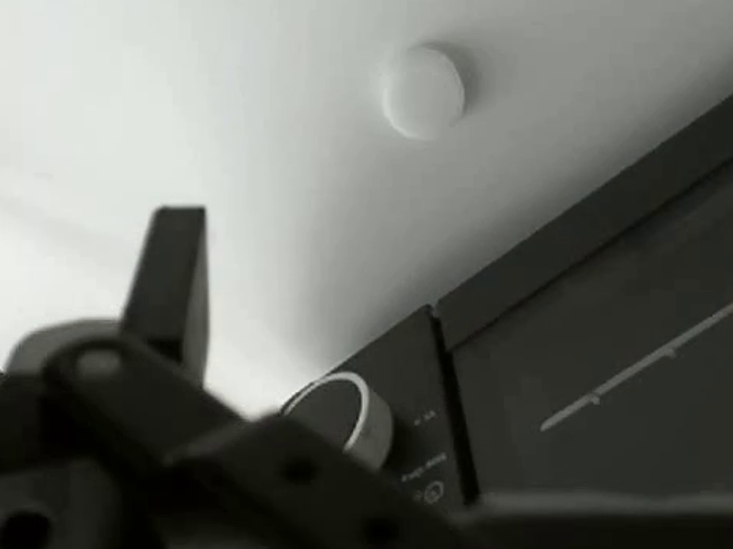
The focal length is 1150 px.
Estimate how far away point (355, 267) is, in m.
0.400
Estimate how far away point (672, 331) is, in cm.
29.8
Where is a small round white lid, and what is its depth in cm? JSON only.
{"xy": [424, 91], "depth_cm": 36.6}
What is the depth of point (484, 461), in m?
0.312
